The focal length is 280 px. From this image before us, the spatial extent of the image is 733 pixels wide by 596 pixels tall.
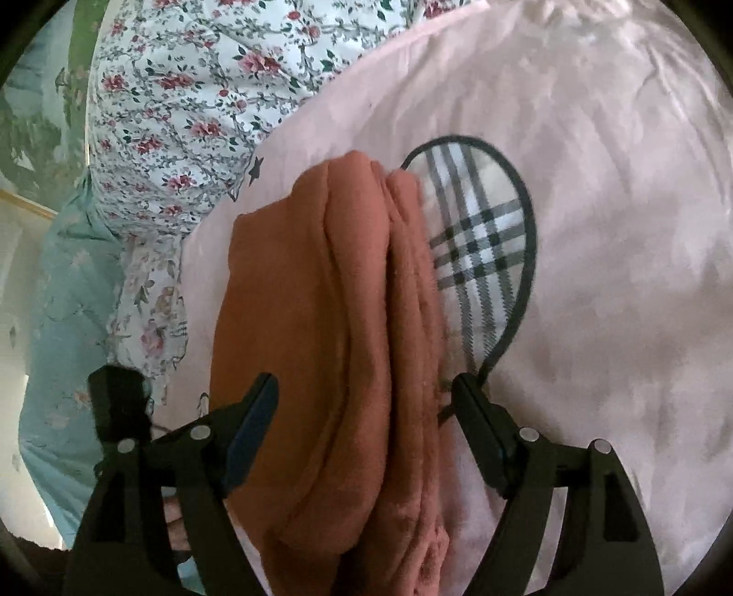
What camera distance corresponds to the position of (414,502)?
0.097 meters

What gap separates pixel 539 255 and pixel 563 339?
1.45 inches

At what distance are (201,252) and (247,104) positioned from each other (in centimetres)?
29.0

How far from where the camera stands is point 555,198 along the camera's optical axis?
0.095 meters

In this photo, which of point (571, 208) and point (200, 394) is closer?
point (571, 208)

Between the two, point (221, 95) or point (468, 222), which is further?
point (221, 95)

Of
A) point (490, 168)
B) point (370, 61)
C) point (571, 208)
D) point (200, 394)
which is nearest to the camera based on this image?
point (571, 208)

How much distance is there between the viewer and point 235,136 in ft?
1.046

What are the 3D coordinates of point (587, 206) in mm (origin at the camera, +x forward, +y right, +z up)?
(85, 92, 41)

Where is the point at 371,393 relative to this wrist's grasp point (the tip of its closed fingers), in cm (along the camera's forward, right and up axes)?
(-1.9, 0.2, 0.1)

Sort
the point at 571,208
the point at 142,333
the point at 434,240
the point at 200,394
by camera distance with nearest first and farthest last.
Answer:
the point at 571,208 → the point at 434,240 → the point at 200,394 → the point at 142,333

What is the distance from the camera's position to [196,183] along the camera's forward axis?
401 millimetres

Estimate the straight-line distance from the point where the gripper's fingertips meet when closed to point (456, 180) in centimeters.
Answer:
11.4

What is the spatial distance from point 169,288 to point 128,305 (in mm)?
150

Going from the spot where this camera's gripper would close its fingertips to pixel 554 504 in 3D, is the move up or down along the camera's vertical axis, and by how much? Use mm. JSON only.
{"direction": "down", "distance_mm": 43}

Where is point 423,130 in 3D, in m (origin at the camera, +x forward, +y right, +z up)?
(0.153, 0.038, 0.111)

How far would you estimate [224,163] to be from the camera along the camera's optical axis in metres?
0.368

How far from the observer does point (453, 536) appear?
0.095 m

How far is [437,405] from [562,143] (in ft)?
0.450

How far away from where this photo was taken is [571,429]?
0.256 feet

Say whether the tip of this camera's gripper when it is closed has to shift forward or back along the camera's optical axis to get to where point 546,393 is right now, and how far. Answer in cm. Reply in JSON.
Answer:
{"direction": "back", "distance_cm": 3.8}

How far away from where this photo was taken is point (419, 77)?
16.7 centimetres

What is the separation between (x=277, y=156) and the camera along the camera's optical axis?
294 millimetres

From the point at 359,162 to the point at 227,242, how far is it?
11.84 inches

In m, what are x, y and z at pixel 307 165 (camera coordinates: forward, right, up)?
(0.259, -0.058, 0.142)

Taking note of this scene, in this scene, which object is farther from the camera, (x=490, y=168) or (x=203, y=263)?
(x=203, y=263)

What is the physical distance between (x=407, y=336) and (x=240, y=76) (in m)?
0.336
